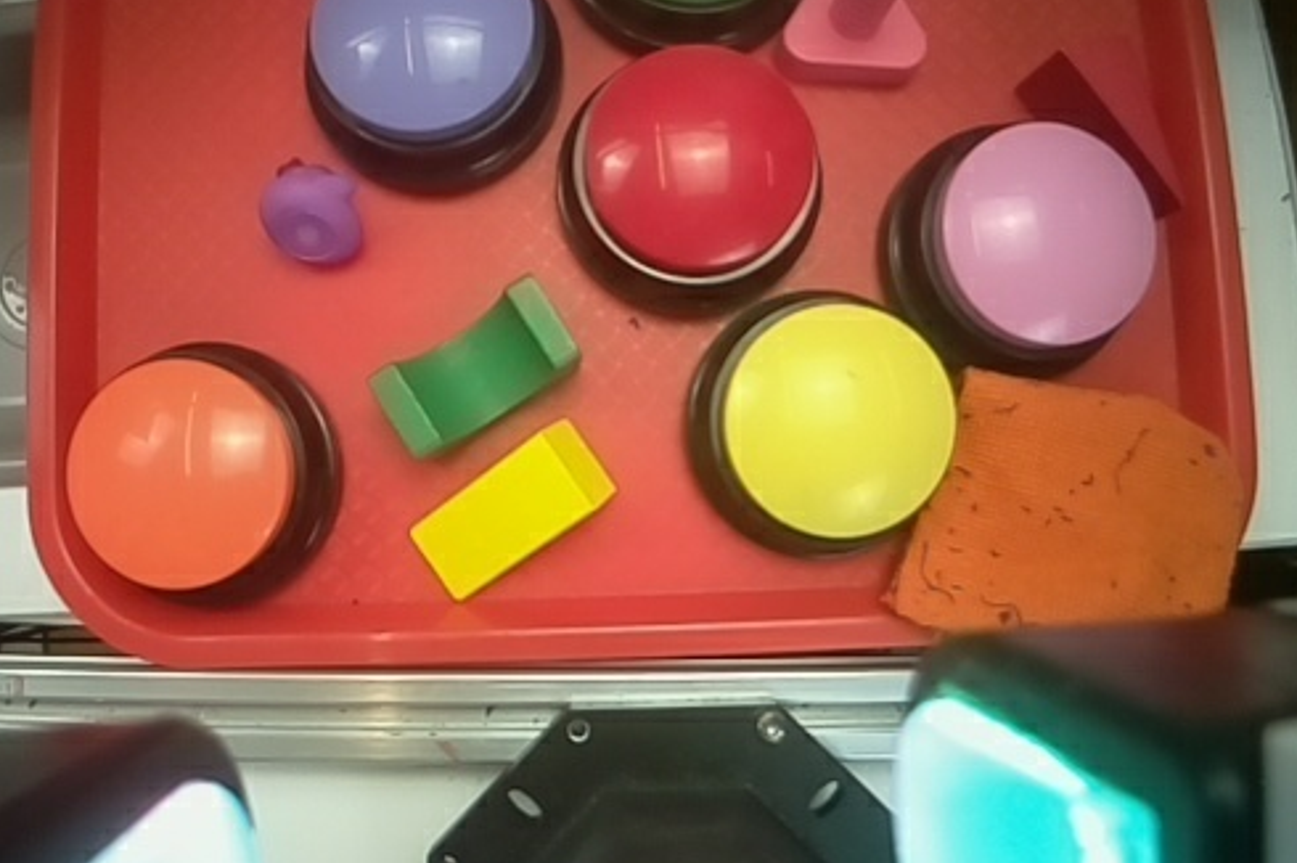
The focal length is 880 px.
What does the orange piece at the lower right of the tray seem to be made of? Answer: Woven fabric
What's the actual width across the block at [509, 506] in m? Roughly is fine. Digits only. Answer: 0.03
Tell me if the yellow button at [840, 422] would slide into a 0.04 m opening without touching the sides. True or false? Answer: False
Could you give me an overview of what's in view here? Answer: A red tray holds several round, domed buttons in different colours, along with a few blocks, a small purple object and a piece of orange cloth. Below the tray are a metal rail and a black plate, with parts of the gripper showing at the bottom corners.
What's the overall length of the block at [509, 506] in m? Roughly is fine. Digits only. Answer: 0.06
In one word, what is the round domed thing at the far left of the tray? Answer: Button
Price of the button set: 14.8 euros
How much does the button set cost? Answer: 14.8 euros
